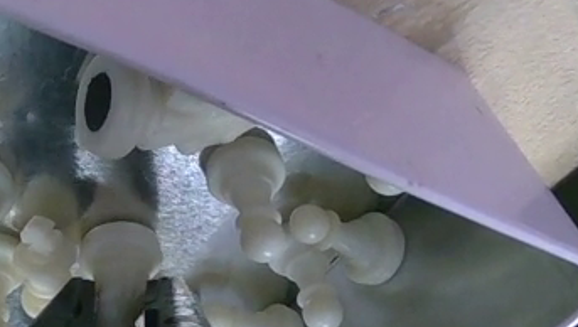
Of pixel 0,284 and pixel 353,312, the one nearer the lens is pixel 0,284.
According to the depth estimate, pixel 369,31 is 0.121 m from the camera.
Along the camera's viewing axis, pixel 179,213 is 0.154 m out.
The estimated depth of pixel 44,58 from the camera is 0.121 m.
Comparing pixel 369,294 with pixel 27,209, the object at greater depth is pixel 369,294.
